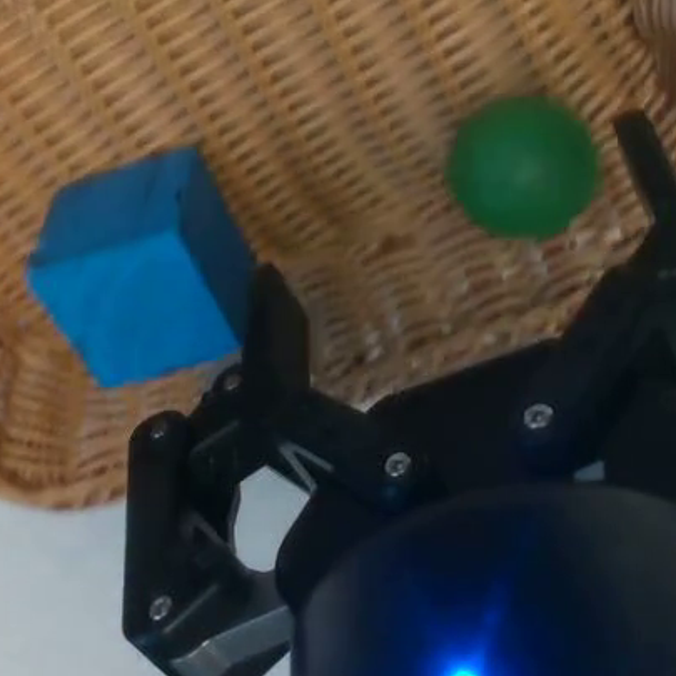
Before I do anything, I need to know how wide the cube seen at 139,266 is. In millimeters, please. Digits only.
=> 68
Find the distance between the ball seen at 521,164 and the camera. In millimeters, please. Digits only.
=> 293
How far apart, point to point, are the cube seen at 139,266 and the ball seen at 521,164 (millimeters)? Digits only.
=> 114
